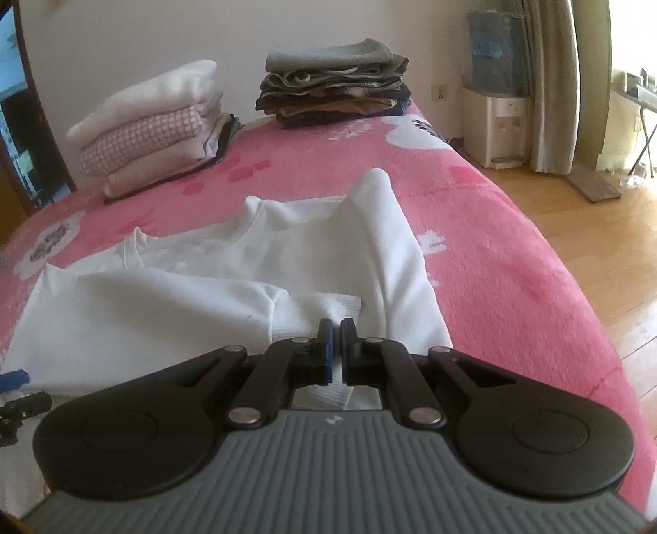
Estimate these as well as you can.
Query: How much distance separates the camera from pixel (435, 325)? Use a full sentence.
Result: Pixel (435, 325) lies at roughly 16.7 centimetres from the camera.
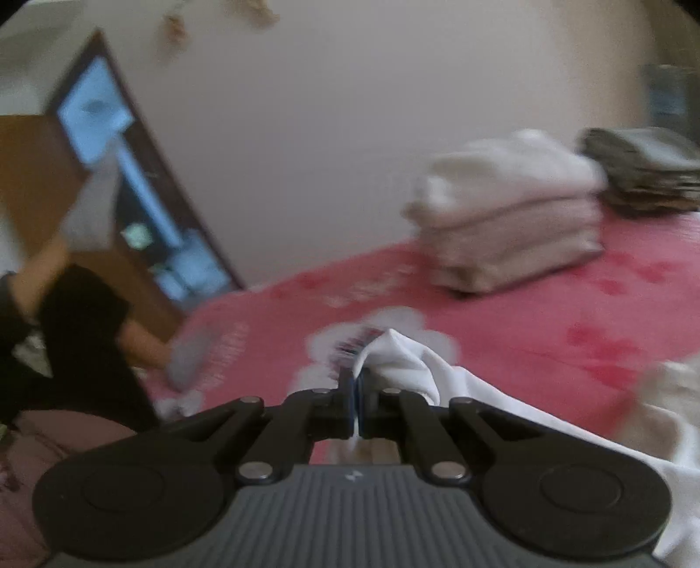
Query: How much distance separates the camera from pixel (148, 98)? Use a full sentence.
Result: Pixel (148, 98) lies at roughly 117.5 centimetres from the camera.
